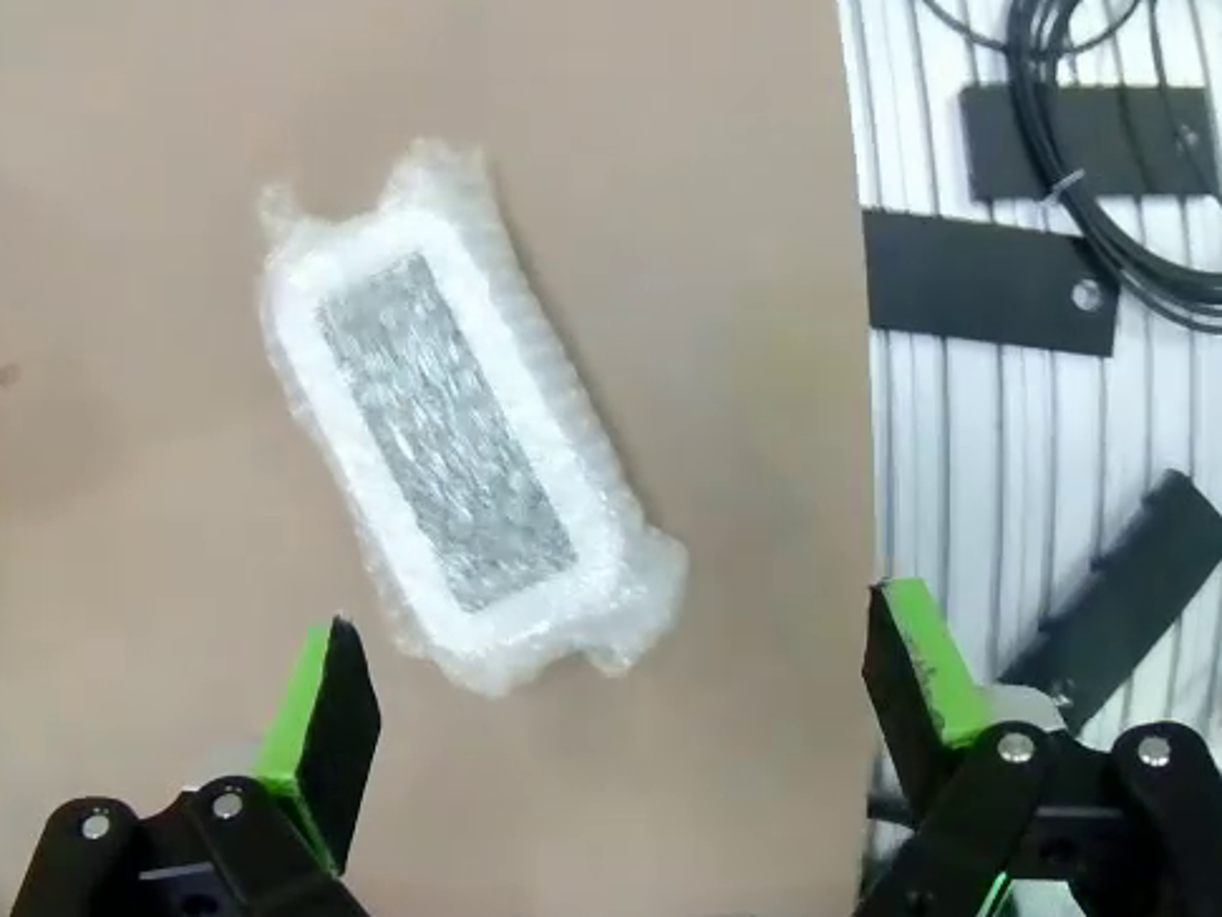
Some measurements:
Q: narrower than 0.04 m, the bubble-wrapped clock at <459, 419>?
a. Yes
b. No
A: b
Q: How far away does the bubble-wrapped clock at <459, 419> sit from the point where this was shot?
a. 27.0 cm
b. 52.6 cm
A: a
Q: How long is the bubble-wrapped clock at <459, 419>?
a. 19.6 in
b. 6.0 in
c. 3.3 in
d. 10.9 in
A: b
